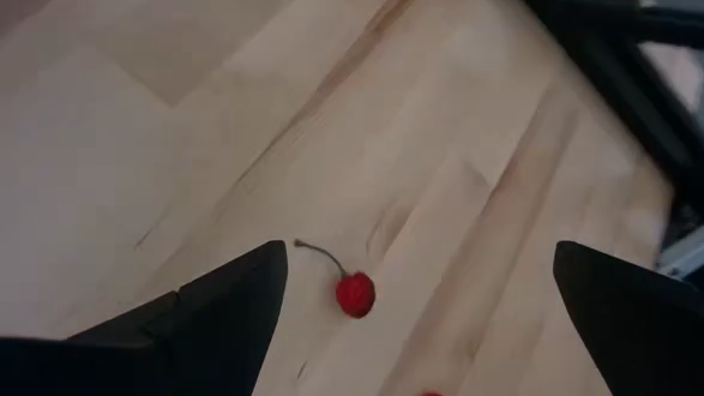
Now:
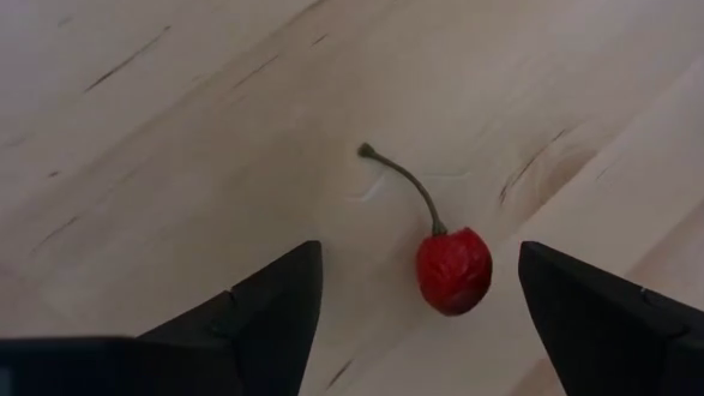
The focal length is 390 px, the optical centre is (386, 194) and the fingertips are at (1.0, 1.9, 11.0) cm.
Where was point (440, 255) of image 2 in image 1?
[347, 287]
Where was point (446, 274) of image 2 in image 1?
[352, 297]
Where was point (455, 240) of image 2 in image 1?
[353, 279]
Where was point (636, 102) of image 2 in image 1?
[424, 180]
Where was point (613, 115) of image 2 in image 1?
[414, 189]
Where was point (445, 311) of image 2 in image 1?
[355, 316]
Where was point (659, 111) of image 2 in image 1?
[437, 181]
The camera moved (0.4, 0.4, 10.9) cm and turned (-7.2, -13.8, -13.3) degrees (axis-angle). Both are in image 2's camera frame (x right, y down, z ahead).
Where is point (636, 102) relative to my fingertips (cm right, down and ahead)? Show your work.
Same point in image 1: (424, 180)
Lens distortion: small
With the camera's turn undone = (424, 180) rotated by (7.2, 13.8, 13.3) degrees = (532, 150)
Parallax in x = 532 - 636 = -104 px
Pixels from centre = 532 - 386 = 146 px
Depth = (focal length · move right - pixels from centre · move ahead) / parallax = (390 · 0.4 - 146 · 10.9) / (-104) = (156 - 1591.4) / (-104) = -1435.4 / (-104) = 13.8 cm
Right of the camera ≈ 9.0 cm
Down from the camera ≈ -3.3 cm
From the fingertips = (right, down, depth) - fingertips = (9.0, -3.3, 13.8) - (1.0, 1.9, 11.0) = (8.0, -5.2, 2.8) cm
Between the fingers? no
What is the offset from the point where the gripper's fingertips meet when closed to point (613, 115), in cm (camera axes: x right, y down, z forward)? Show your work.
Same point in image 1: (414, 189)
Lens distortion: small
With the camera's turn undone = (414, 189) rotated by (7.2, 13.8, 13.3) degrees = (518, 157)
Parallax in x = 518 - 613 = -95 px
Pixels from centre = 518 - 386 = 132 px
Depth = (focal length · move right - pixels from centre · move ahead) / parallax = (390 · 0.4 - 132 · 10.9) / (-95) = (156 - 1438.8) / (-95) = -1282.8 / (-95) = 13.5 cm
Right of the camera ≈ 8.0 cm
Down from the camera ≈ -2.8 cm
From the fingertips = (right, down, depth) - fingertips = (8.0, -2.8, 13.5) - (1.0, 1.9, 11.0) = (7.0, -4.7, 2.5) cm
Between the fingers? no
